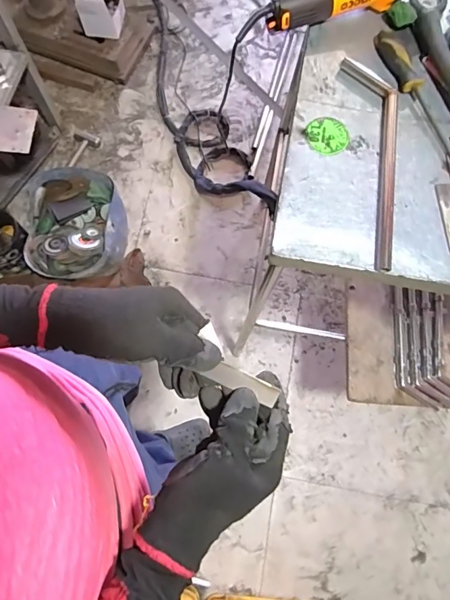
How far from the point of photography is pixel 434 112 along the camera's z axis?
2.227 feet

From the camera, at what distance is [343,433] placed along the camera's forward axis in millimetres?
1392

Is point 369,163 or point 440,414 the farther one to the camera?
point 440,414

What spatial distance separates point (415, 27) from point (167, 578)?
858 millimetres

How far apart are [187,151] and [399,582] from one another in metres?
1.600

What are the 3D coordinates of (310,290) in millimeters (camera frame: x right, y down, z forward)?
(307, -33, 1537)

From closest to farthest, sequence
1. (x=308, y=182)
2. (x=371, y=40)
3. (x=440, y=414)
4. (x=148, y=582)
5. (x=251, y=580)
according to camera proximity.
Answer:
(x=148, y=582), (x=308, y=182), (x=371, y=40), (x=251, y=580), (x=440, y=414)

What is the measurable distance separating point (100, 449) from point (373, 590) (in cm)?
124.5

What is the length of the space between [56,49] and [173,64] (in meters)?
0.470

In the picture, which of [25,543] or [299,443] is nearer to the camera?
[25,543]

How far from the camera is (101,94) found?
1.758m

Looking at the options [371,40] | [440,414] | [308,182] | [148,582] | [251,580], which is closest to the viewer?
[148,582]

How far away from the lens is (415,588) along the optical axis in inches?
49.99

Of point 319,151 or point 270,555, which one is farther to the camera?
point 270,555

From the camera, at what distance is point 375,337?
39.44 inches

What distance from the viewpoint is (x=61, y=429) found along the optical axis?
35.6 cm

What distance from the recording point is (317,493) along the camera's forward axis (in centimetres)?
135.8

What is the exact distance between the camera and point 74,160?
1.660 m

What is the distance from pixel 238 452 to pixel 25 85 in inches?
76.29

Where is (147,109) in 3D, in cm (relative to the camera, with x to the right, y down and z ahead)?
(-31.2, -76.8, 171.7)

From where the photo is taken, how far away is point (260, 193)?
1.155 metres

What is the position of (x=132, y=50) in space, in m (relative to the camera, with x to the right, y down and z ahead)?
(-0.375, -1.016, 1.731)

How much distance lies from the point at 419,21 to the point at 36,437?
2.724 ft
